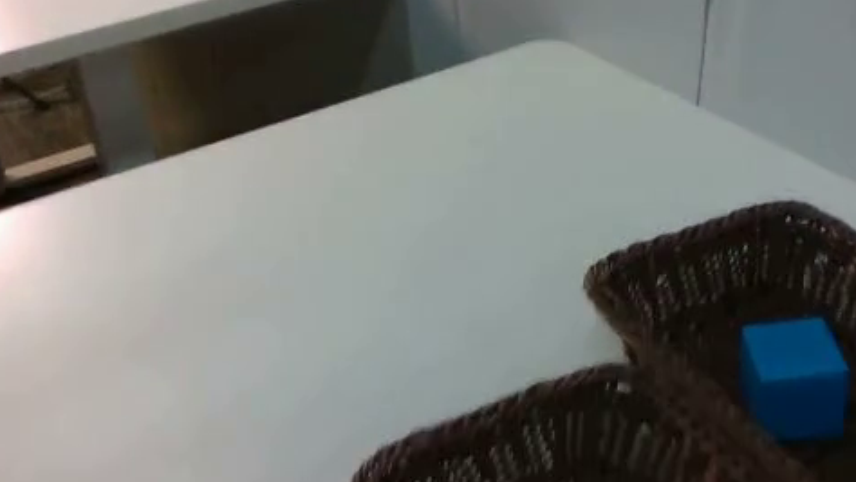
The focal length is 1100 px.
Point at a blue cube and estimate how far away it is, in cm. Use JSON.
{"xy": [797, 378], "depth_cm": 61.6}
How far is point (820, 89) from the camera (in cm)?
91.4
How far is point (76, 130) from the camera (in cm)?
241.1
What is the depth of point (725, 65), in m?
0.989
